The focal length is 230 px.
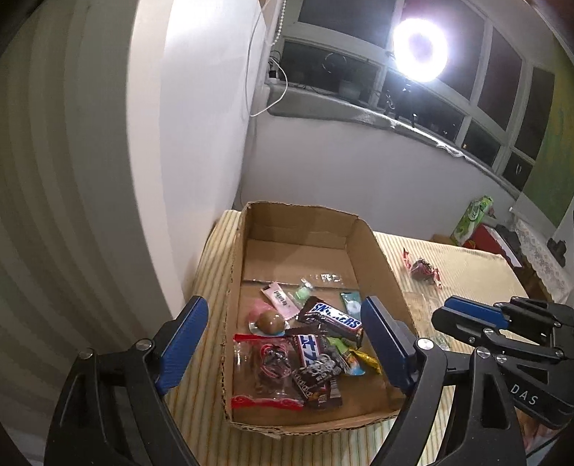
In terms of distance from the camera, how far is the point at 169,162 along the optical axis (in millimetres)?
133

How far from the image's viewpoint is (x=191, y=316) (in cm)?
9.0

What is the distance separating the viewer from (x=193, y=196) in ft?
0.712

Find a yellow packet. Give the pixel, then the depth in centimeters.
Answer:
(366,358), 18.3 centimeters

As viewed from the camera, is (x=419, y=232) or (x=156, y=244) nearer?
(x=156, y=244)

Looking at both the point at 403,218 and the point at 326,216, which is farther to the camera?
the point at 403,218

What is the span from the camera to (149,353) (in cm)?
6.2

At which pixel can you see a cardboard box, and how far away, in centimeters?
(376, 258), 26.1 centimeters

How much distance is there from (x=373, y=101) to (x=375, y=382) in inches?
61.26

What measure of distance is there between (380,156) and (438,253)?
46.5 cm

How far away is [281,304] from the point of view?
23.8 cm

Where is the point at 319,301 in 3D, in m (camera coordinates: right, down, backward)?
(0.037, 0.078, -0.246)

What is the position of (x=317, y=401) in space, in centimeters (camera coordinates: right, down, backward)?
(2.6, 14.3, -15.0)

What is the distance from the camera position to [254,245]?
0.999ft

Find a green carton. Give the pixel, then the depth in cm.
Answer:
(472, 221), 85.7 cm

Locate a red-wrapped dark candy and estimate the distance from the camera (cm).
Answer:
[422, 269], 30.8 cm

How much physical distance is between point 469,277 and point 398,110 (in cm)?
65.4

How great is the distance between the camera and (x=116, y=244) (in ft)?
0.327

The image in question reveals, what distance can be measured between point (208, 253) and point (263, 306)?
0.112m

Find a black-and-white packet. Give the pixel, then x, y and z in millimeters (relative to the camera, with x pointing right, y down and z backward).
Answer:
(316, 373), at (25, 117, -160)

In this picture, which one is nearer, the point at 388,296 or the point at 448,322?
the point at 448,322

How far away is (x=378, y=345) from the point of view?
8.5 centimetres
